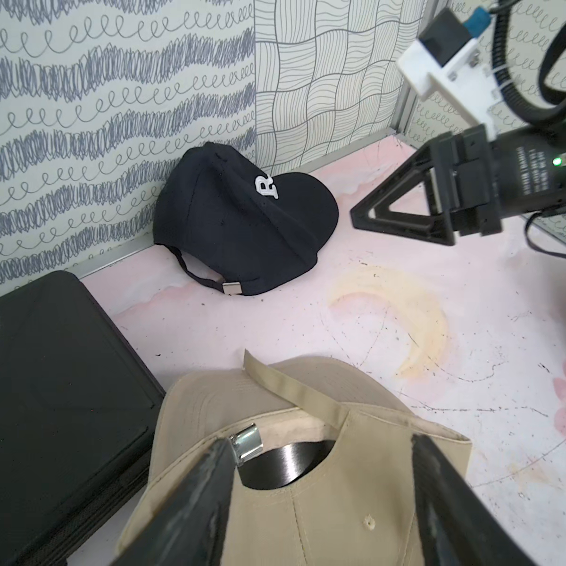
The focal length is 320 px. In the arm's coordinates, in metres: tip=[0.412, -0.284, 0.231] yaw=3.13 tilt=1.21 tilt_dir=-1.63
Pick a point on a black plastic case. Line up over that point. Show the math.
Black plastic case: at (12, 406)
Spot straight below the gripper: (292, 531)
Error right in the image ≈ -0.201 m
Error up in the image ≈ 0.060 m
Image right, in the arm's axes = (cos(yaw), sin(yaw)) = (cos(3.13), sin(3.13)) = (-1.000, 0.012)
Image up, in the arm's axes = (-sin(yaw), cos(yaw)) = (-0.012, -1.000)
Move = error right × image right + error up × image up = -0.201 × (-1.000, 0.012) + 0.060 × (-0.012, -1.000) = (0.200, -0.062) m
New position = tip + move = (0.412, -0.284) + (0.200, -0.062) = (0.612, -0.346) m
Distance to move = √(0.200² + (-0.062)²) = 0.209 m
Already lined up (within 0.02 m)? 0.209 ≥ 0.02, so no
